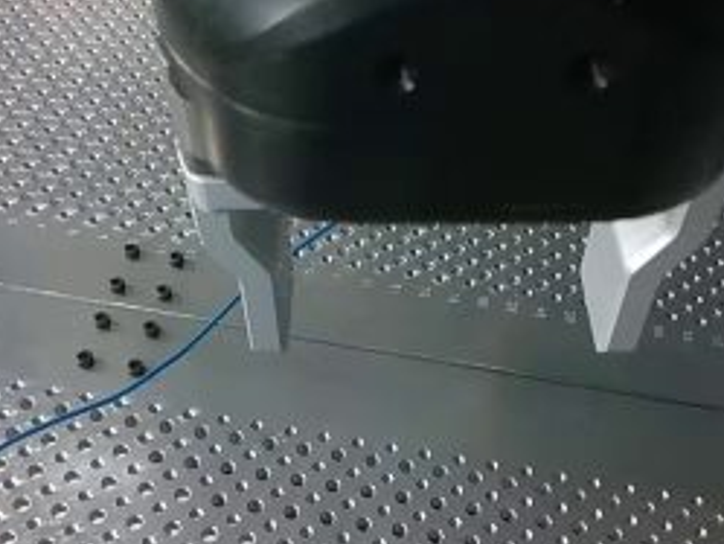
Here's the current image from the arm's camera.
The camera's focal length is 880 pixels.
Of point (79, 56) and point (42, 423), the more distant from the viewpoint is point (79, 56).
From the lens, point (722, 493) is about 51 centimeters away.
Taking depth into account, point (553, 327) and point (42, 423) are 32 centimeters apart.
Point (553, 327) lies at roughly 59 centimeters from the camera.
Between point (263, 391) and point (318, 242), the one that lies farther from the camera is point (318, 242).
The picture puts point (548, 423) at a depth of 53 centimeters.
